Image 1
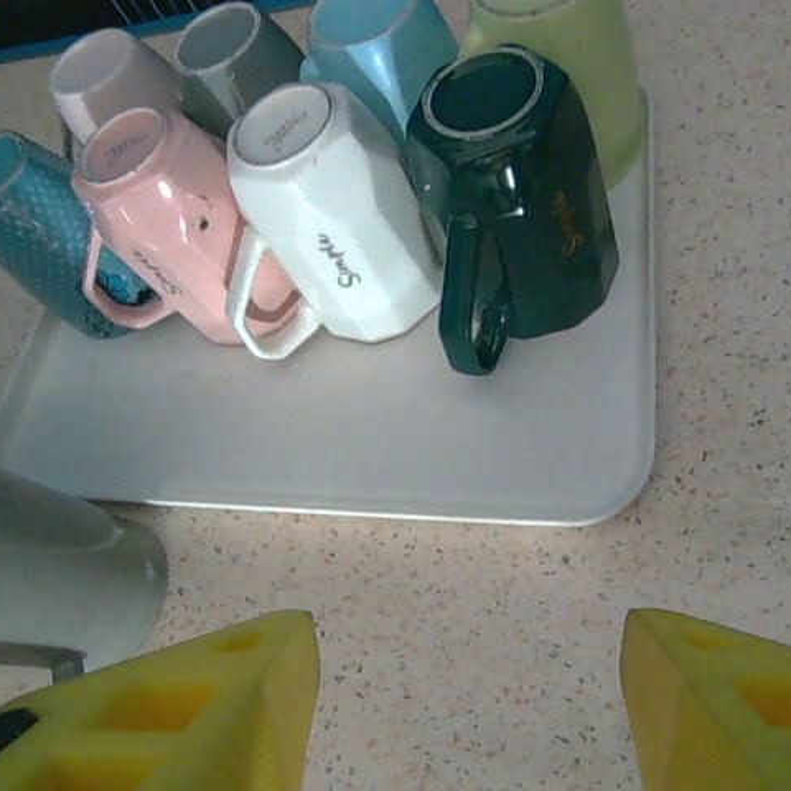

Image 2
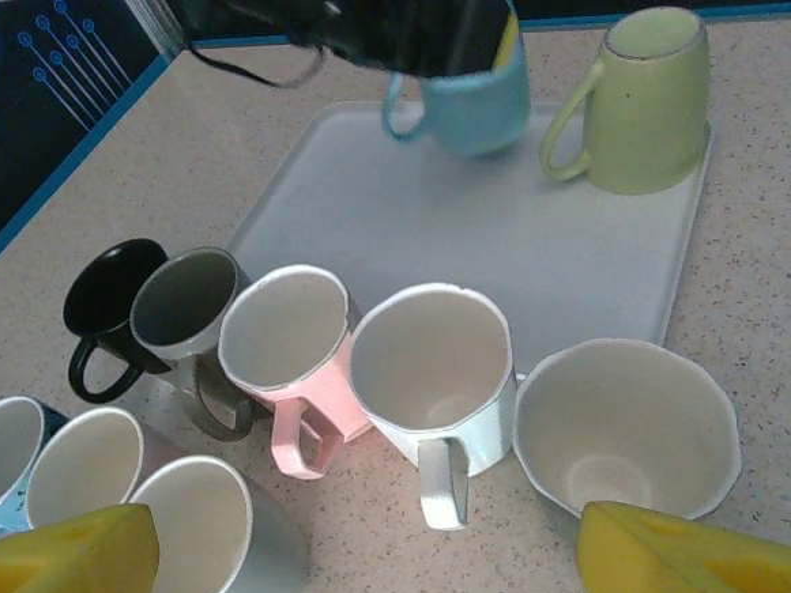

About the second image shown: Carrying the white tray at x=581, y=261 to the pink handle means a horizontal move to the left in the frame.
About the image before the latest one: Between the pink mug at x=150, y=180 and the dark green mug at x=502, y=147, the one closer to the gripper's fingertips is the dark green mug.
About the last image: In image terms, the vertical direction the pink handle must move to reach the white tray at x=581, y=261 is up.
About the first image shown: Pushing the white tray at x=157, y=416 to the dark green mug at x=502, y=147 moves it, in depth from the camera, closer
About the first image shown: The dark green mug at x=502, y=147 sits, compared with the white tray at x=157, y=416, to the right in the photo.
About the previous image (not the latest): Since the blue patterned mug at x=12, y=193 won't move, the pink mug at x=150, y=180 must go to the left in the image to meet it.
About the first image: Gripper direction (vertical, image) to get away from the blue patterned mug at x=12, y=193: down.
